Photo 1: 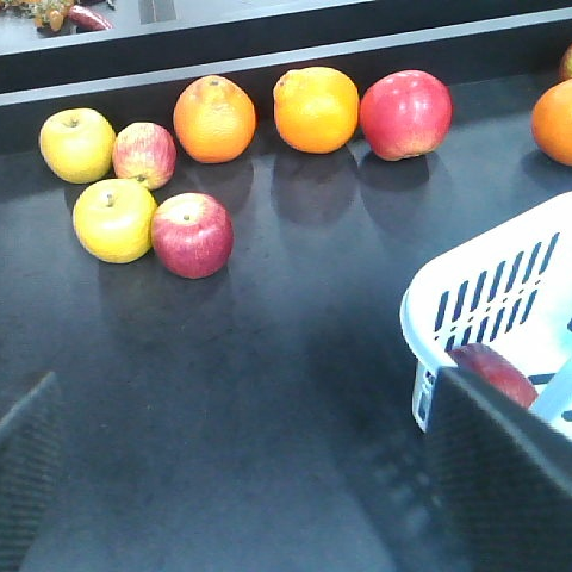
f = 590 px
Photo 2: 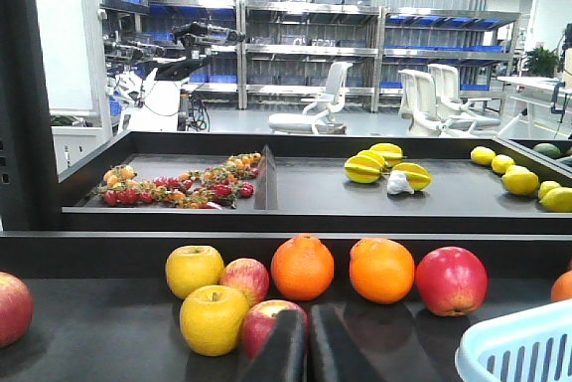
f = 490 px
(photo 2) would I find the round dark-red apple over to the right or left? Right.
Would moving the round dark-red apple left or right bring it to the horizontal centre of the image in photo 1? Left.
